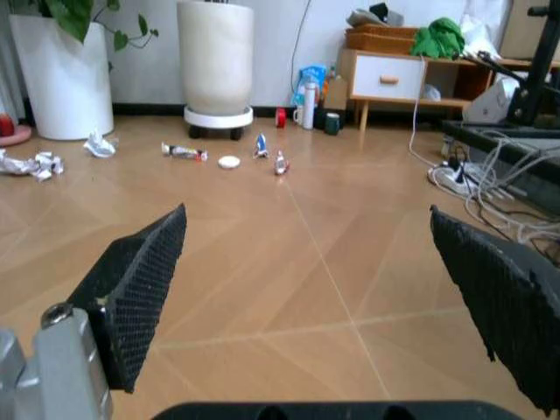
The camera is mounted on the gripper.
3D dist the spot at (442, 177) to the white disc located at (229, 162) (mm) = 914
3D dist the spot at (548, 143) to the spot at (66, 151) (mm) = 2299
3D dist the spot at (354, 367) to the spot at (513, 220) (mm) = 856
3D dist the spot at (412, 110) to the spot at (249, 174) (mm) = 1624
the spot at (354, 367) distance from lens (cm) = 50.5
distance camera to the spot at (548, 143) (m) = 1.389
